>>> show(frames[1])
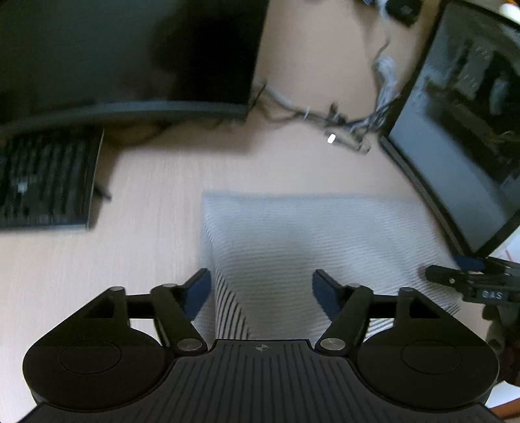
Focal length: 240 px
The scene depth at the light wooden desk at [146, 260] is 22.0 centimetres.
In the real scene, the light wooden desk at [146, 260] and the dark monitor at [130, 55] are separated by 20.7 centimetres, point to point.
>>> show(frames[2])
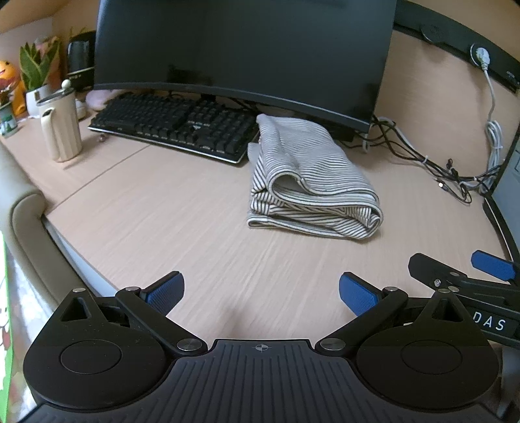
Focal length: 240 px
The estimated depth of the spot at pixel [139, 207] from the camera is 28.6 centimetres.
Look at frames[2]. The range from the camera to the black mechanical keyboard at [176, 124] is 41.0 centimetres.
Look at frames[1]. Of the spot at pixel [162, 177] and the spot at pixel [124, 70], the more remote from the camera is the spot at pixel [162, 177].
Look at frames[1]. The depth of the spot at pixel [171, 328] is 6.7 centimetres.
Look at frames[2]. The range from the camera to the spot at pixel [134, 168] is 35.4 centimetres.
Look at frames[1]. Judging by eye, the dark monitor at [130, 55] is 17.5 centimetres from the camera.
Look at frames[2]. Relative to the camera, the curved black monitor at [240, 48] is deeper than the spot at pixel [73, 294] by 26.8 centimetres.
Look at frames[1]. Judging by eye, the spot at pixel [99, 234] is 22.2 centimetres from the camera.
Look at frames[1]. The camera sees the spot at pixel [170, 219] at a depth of 25.8 centimetres.
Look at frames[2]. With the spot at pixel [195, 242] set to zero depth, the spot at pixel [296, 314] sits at -5.2 centimetres.
